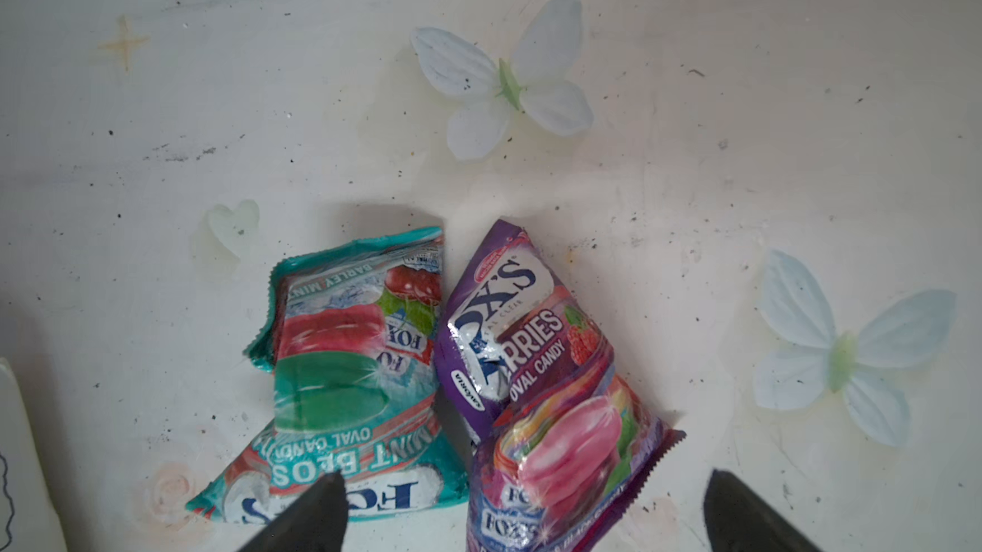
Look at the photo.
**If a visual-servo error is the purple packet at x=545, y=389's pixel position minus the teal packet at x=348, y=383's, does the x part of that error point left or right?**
right

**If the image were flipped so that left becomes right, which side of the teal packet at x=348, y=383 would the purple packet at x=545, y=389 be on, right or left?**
left

